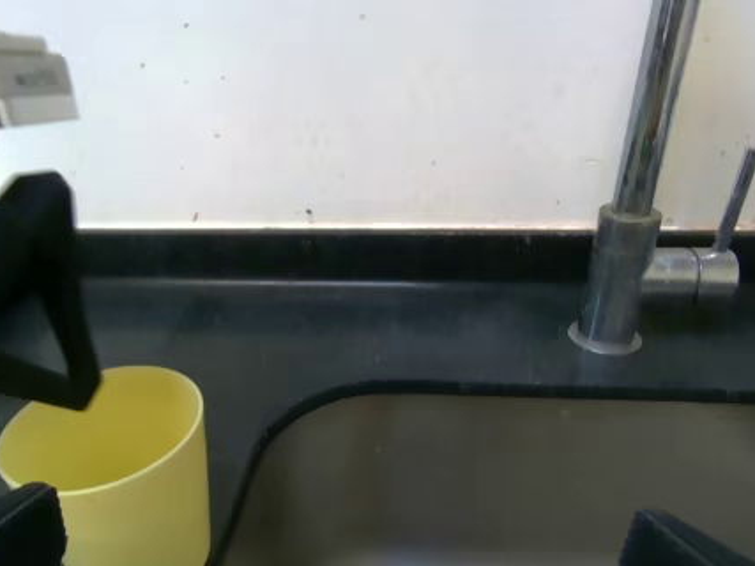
| measured fingertip distance to the faucet at (635, 177) | 33.1 cm |
